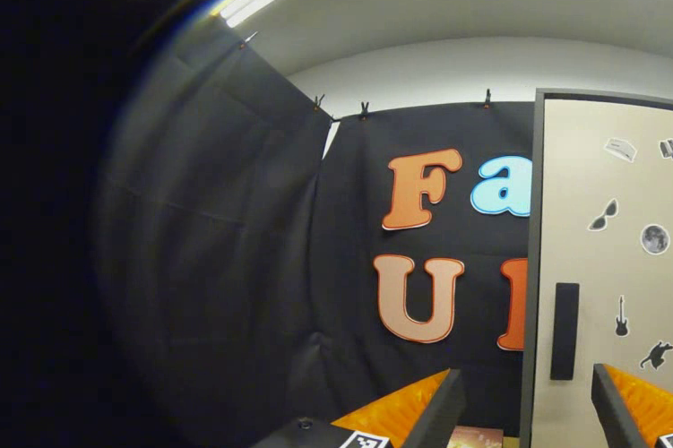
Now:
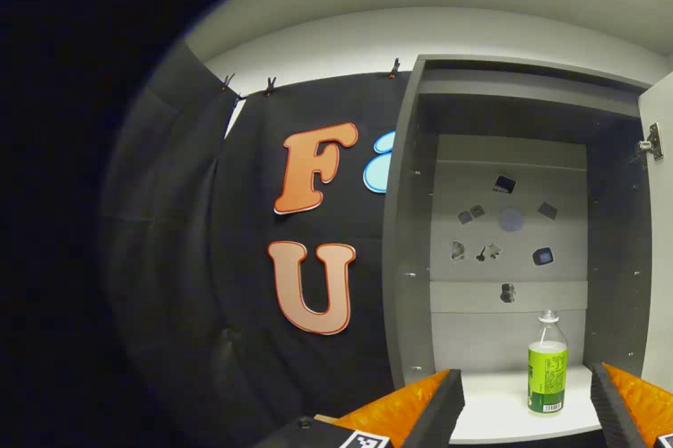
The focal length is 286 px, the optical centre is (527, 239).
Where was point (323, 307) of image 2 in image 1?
[426, 317]
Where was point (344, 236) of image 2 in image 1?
[454, 252]
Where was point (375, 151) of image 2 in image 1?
[481, 176]
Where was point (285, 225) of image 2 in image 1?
[393, 240]
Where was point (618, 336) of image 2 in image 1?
out of view
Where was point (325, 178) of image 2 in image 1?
[433, 199]
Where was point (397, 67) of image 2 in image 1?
[489, 97]
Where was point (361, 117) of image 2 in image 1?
[463, 144]
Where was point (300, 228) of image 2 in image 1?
[409, 244]
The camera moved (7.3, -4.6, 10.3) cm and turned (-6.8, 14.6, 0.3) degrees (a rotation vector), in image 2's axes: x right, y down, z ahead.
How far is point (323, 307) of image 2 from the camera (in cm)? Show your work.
Same point in image 1: (426, 317)
Lens distortion: too large to triangulate
Depth ≈ 66.1 cm
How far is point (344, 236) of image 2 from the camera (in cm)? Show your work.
Same point in image 1: (454, 252)
Lens distortion: too large to triangulate
Depth ≈ 70.0 cm
